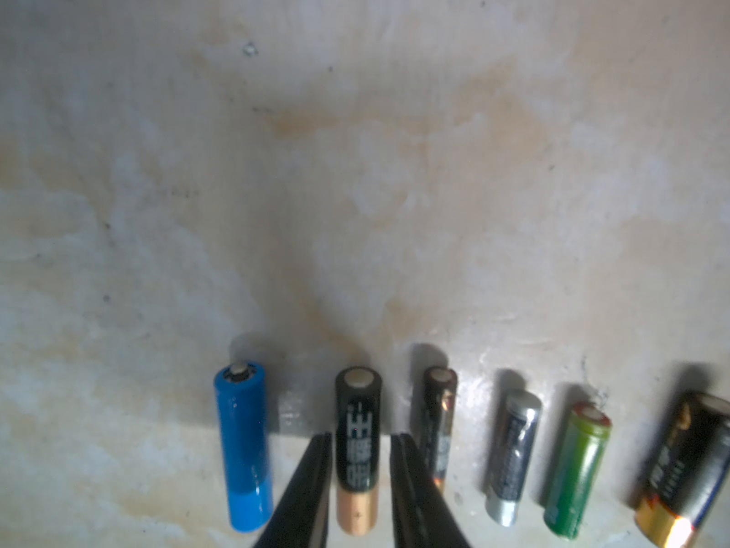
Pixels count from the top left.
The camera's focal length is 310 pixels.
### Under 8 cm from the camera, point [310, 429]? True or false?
False

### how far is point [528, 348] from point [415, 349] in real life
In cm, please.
Roughly 3.5 cm in a straight line.

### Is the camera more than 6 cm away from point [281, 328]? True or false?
True

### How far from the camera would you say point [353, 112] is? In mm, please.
79 mm or so.

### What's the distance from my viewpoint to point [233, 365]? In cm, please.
9.1 cm, roughly.

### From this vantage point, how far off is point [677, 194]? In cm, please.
The depth is 8.2 cm.

